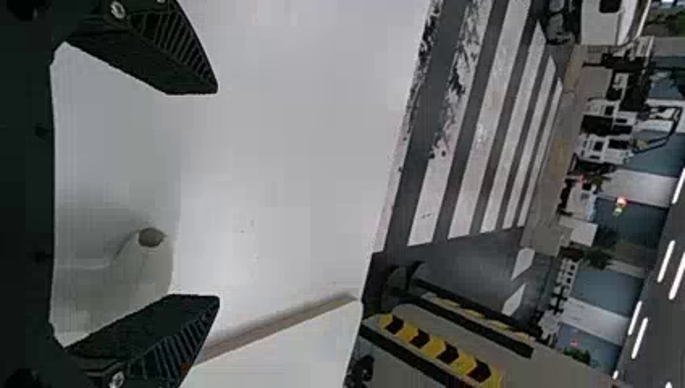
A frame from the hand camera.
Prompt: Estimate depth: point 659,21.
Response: About 10.70 m

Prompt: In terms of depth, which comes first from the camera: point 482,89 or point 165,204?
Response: Point 165,204

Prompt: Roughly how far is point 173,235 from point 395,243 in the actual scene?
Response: About 2.04 m

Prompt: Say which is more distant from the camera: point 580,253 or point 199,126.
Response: Point 580,253

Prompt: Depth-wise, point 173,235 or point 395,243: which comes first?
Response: Point 173,235

